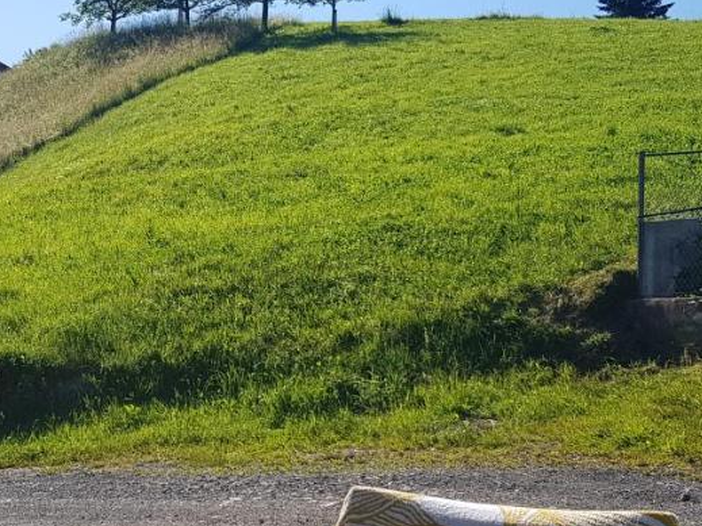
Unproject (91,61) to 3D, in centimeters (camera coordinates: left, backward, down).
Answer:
(1075, -5234, -834)

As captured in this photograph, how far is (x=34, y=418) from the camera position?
44.4 feet

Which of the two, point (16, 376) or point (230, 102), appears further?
point (230, 102)

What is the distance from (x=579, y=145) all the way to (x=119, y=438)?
13528mm

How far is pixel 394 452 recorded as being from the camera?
11.5 metres

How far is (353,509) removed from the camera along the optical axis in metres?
3.25

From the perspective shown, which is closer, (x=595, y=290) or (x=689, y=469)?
(x=689, y=469)

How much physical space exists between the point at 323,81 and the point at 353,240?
19184 mm

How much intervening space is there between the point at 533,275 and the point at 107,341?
5163 millimetres

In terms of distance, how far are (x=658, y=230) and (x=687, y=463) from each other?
15.3 ft

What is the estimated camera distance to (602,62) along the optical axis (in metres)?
35.8

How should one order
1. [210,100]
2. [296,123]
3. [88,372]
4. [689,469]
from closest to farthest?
1. [689,469]
2. [88,372]
3. [296,123]
4. [210,100]

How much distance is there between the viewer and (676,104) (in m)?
28.1

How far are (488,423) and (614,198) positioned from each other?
7.72m

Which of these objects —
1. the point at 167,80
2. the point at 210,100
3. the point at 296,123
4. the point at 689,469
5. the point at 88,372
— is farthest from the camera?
the point at 167,80

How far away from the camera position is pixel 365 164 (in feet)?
80.5

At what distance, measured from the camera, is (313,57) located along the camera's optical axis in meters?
42.8

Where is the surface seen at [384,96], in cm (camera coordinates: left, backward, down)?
(-85, -3313, -428)

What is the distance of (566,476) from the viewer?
33.2 ft

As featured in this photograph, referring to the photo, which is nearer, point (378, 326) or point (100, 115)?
point (378, 326)

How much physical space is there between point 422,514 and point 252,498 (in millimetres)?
6891

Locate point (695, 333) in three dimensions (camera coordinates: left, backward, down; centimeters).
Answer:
(-358, -1369, 73)

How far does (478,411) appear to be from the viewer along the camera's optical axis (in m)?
12.6
